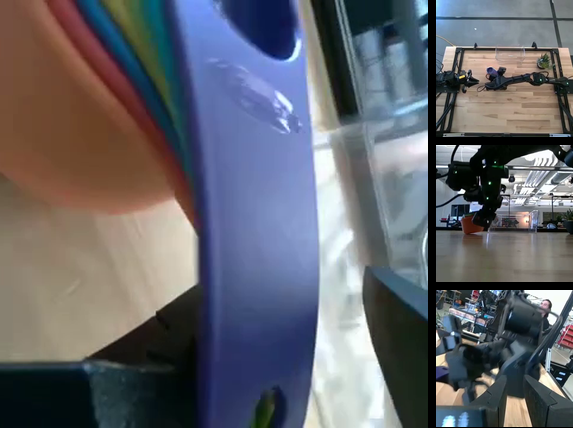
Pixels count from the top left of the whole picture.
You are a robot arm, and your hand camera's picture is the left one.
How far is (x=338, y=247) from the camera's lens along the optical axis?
29.4 cm

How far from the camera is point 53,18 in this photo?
0.065m

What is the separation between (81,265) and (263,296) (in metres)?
0.085

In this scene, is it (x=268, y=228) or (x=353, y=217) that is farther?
(x=353, y=217)

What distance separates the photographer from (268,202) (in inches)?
2.66

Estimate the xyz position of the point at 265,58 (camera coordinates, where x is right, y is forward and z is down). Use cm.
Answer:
(1.0, 7.4, -3.0)

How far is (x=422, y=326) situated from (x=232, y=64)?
2.33 inches

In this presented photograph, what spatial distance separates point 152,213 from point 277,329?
0.099 metres

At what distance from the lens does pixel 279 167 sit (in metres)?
0.072

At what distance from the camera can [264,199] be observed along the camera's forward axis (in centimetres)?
6.7

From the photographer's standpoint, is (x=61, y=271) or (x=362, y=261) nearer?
(x=61, y=271)

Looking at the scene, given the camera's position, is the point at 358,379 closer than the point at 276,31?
No

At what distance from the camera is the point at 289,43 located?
0.289ft

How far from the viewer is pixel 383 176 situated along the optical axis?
331 millimetres

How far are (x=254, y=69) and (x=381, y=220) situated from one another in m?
0.304

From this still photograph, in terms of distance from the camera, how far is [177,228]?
167 millimetres

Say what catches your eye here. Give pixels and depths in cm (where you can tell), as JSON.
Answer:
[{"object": "purple handle", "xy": [250, 274], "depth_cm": 6.2}, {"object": "orange cup", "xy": [34, 131]}]

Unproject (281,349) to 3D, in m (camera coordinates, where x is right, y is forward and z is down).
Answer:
(0.012, 0.067, 0.024)
